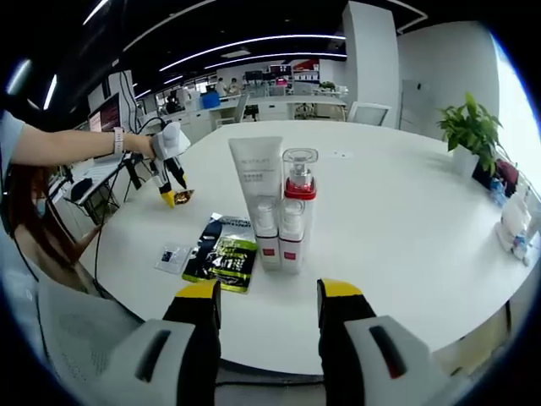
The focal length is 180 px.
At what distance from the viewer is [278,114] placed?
222.2 cm

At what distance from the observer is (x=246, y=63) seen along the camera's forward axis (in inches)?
174.57

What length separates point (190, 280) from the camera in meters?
0.248

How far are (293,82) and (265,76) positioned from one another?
0.831m

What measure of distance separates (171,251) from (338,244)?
31.0cm

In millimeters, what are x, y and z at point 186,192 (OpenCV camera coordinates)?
(-233, -28, 466)

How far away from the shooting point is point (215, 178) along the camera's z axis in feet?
1.671

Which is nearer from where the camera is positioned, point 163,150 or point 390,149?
point 163,150

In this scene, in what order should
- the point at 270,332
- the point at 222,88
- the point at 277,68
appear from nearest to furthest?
the point at 270,332 → the point at 277,68 → the point at 222,88

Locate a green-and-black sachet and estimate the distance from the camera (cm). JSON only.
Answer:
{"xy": [221, 252], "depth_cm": 28.8}

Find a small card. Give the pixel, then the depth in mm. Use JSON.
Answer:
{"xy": [173, 254], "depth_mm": 295}

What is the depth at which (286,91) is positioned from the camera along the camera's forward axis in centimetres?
401.9

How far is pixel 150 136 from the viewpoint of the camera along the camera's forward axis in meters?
0.335

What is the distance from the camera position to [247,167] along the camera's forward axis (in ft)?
0.644

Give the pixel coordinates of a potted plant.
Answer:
(469, 127)

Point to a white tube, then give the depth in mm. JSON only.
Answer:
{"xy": [257, 190], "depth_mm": 209}

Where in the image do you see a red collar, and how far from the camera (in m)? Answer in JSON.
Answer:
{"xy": [301, 192], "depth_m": 0.194}

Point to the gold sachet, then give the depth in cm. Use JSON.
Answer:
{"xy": [183, 197], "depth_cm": 44.4}

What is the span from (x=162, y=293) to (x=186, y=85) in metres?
6.585

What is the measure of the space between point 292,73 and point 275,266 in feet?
17.720

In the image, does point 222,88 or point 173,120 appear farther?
point 222,88

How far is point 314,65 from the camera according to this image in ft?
14.108

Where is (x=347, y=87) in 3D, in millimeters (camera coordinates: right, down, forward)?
(1302, -1893, 2279)
